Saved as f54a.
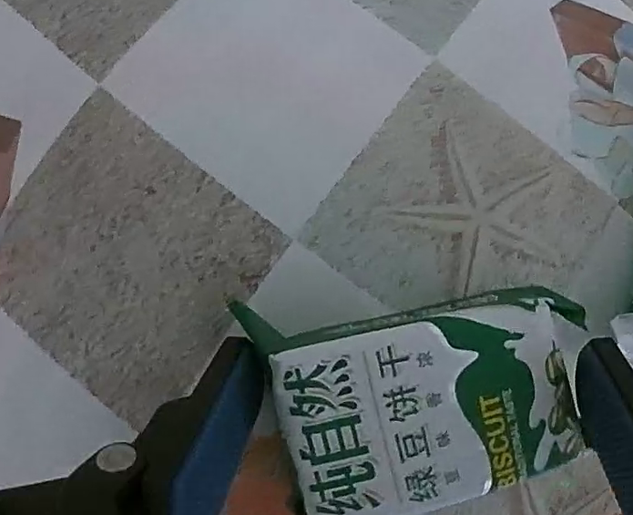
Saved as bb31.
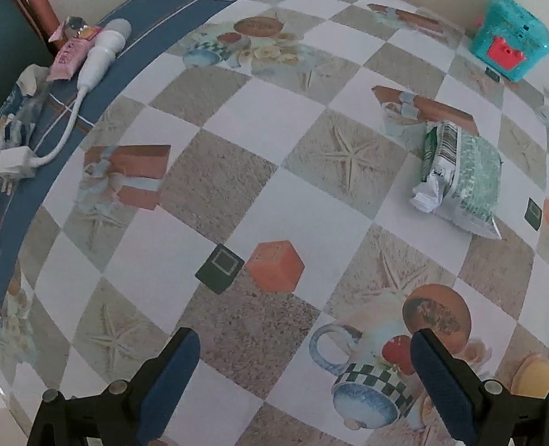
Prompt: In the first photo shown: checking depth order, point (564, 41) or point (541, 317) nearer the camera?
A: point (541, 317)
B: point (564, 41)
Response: A

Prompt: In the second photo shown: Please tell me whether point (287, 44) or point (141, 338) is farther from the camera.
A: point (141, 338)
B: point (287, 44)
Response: B

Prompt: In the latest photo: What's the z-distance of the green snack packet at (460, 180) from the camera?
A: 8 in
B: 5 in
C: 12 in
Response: B

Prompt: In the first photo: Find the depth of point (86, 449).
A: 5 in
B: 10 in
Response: A

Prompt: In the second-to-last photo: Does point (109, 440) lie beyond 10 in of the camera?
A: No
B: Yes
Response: A

